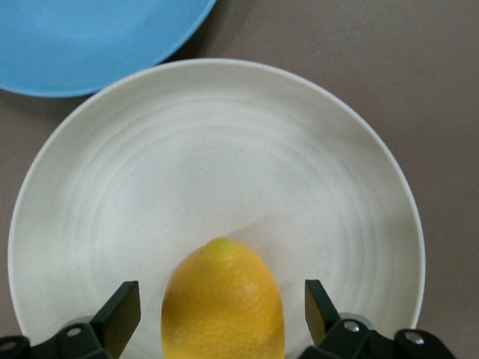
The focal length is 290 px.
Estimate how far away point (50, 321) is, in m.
0.163
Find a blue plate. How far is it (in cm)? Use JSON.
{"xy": [63, 48], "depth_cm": 16.4}
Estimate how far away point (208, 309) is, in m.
0.131
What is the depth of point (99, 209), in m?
0.177
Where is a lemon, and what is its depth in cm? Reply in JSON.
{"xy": [221, 310], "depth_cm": 13.0}
